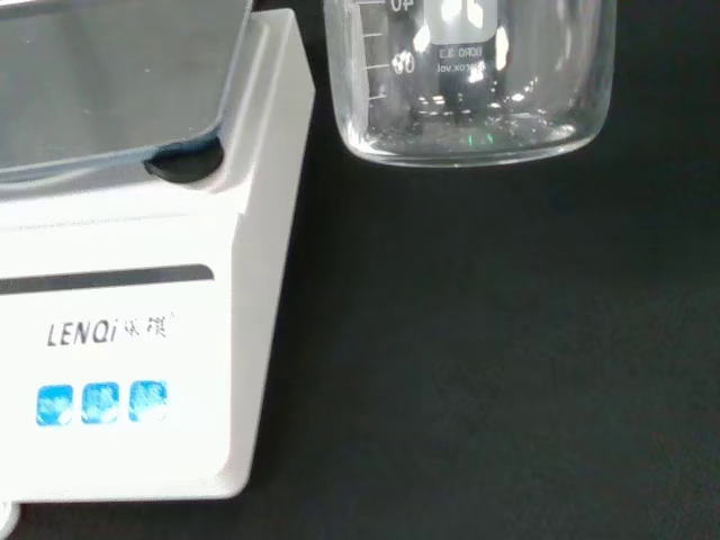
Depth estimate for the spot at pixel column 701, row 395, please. 232 mm.
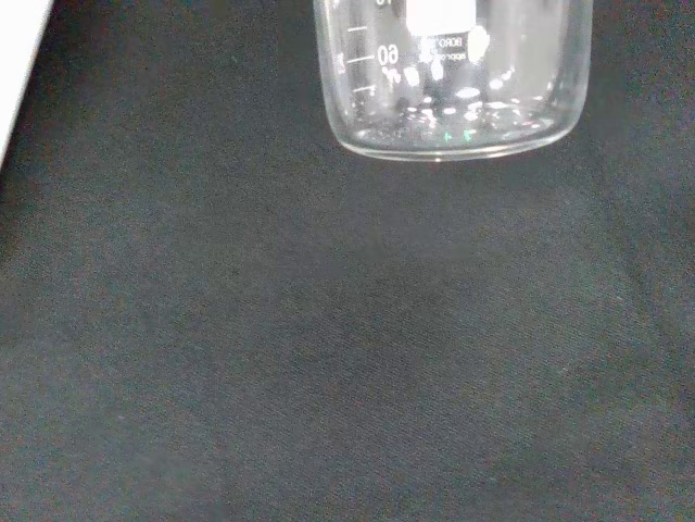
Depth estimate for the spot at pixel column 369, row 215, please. 211 mm.
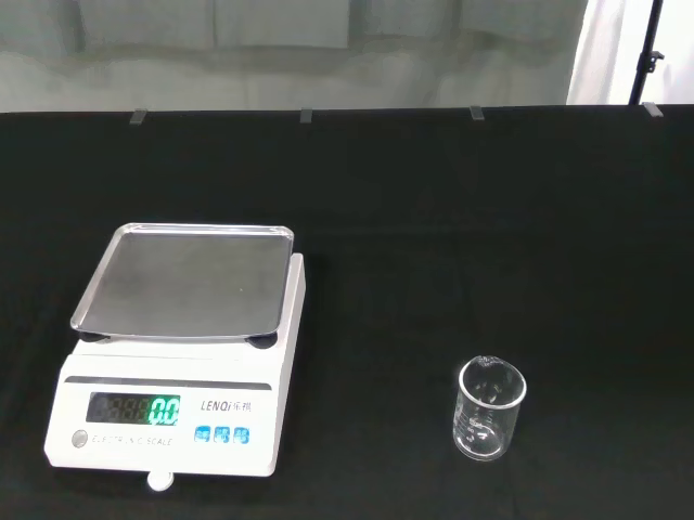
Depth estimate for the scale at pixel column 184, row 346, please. 578 mm.
